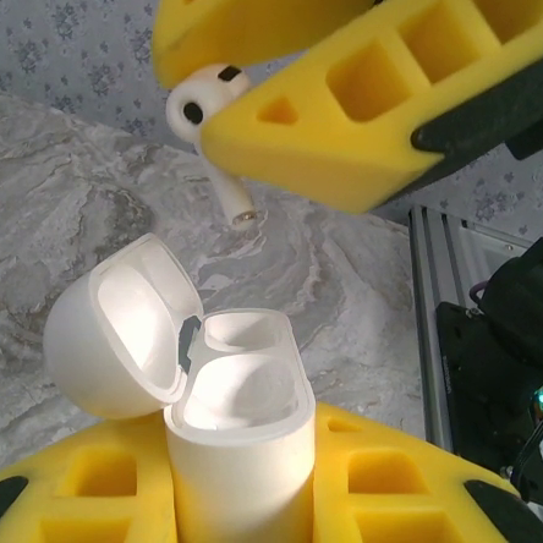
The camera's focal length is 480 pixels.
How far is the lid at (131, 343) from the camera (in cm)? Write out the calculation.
True span ~ 2.2 cm
Edges: (83, 277), (174, 401)
Apparent span = sqrt((174 - 83)**2 + (401 - 277)**2) = 154 px
Depth = focal length * true span / apparent span = 480 * 2.2 / 154 = 6.9 cm
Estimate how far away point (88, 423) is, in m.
0.323
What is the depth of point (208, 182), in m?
0.603
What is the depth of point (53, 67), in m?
0.713
